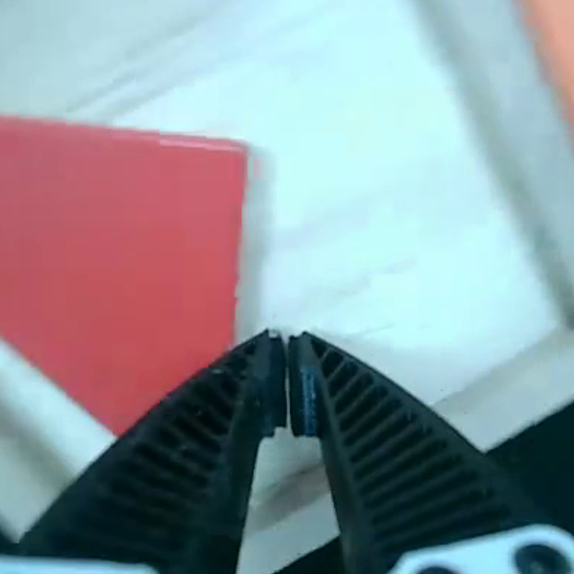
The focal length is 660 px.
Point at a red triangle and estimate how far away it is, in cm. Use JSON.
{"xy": [88, 240], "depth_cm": 11.8}
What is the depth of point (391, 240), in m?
0.130
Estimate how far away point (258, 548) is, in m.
0.134
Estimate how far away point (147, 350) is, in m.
0.125
